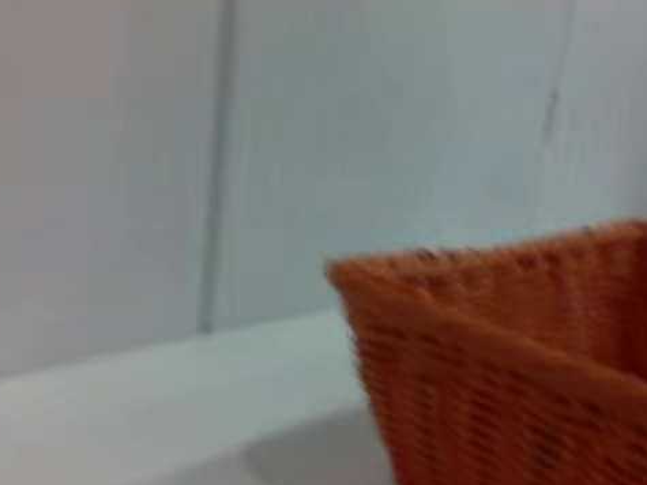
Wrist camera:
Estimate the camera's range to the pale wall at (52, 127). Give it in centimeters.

~48 centimeters

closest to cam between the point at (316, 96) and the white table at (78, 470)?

the white table at (78, 470)

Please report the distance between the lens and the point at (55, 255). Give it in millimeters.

~505 millimeters

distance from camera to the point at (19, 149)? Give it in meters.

~0.47 meters

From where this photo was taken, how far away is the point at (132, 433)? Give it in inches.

~19 inches

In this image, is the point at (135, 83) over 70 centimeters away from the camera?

no

